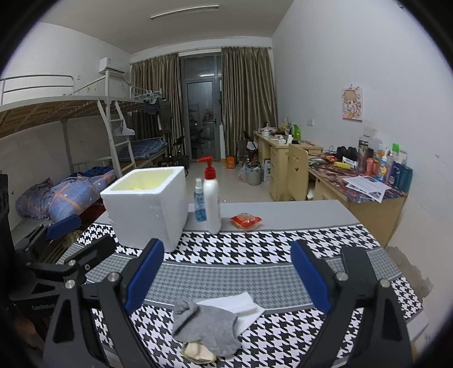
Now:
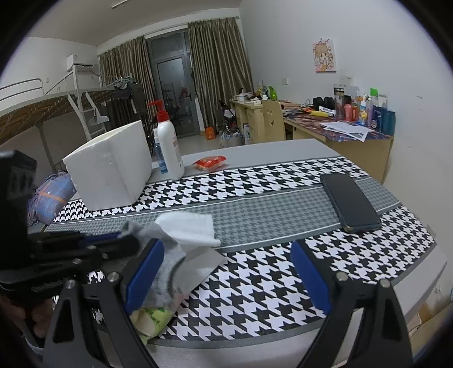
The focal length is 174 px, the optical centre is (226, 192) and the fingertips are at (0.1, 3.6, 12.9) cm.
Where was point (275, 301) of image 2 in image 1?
[297, 351]
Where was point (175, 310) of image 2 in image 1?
[223, 356]
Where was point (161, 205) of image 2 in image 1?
[202, 260]
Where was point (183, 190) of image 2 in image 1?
[222, 247]
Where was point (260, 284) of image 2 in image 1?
[287, 339]
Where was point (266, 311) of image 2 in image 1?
[290, 358]
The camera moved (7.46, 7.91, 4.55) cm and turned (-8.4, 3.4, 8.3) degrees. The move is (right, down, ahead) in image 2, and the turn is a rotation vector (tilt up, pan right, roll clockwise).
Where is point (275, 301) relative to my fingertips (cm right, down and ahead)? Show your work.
Same point in image 1: (297, 351)
Lens distortion: too large to triangulate
Depth ≈ 15.5 cm
Right of the camera ≈ 5.2 cm
Down from the camera ≈ 11.6 cm
Offset = (right, down, depth) - fingertips = (5.2, 11.6, 15.5) - (0.1, 3.6, 12.9) = (5.1, 8.0, 2.6) cm
Between the fingers? no
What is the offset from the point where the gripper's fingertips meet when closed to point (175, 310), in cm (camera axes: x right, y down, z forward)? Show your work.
Same point in image 1: (223, 356)
Lens distortion: too large to triangulate
Depth ≈ 14.8 cm
Right of the camera ≈ -5.4 cm
Down from the camera ≈ 12.5 cm
Offset = (right, down, depth) - fingertips = (-5.4, 12.5, 14.8) - (0.1, 3.6, 12.9) = (-5.5, 8.9, 1.9) cm
Between the fingers? no
